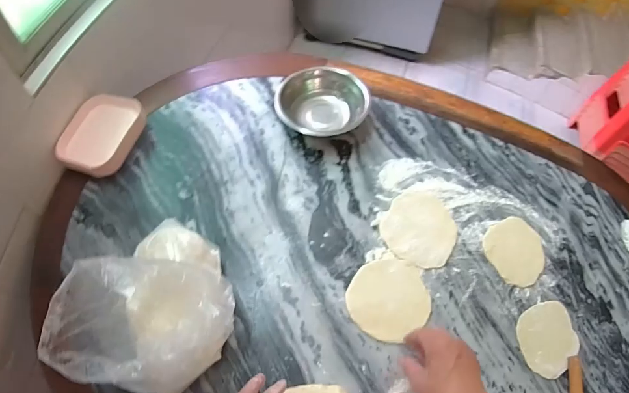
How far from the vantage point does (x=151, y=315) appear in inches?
20.14

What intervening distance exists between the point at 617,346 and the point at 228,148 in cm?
77.6

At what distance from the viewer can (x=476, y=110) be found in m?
0.732

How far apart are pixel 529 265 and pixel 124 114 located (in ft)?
2.462

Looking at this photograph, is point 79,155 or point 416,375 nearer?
point 416,375

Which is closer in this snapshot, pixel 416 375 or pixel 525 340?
pixel 416 375

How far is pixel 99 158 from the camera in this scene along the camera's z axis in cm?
63.4

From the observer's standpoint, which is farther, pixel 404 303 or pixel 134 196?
pixel 134 196

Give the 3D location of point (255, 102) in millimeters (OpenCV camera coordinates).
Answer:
(-108, -175, 721)

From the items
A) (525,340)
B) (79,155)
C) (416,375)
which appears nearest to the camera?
(416,375)

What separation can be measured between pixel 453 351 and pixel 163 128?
0.603 metres

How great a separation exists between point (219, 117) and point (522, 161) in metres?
0.565

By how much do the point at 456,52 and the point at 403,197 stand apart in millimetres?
1669

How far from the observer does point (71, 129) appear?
661 millimetres

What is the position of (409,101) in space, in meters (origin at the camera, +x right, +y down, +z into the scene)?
(0.176, -0.183, 0.730)

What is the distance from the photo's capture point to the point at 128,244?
0.594 m

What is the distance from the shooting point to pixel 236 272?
1.877ft

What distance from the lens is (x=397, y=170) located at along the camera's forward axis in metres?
0.658

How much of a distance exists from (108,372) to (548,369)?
23.95 inches

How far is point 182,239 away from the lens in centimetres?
54.2

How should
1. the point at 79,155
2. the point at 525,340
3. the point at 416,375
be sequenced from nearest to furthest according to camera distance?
the point at 416,375 < the point at 525,340 < the point at 79,155

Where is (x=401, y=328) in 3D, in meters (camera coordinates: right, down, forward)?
(0.123, 0.184, 0.535)

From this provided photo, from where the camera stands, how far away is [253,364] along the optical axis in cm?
50.7
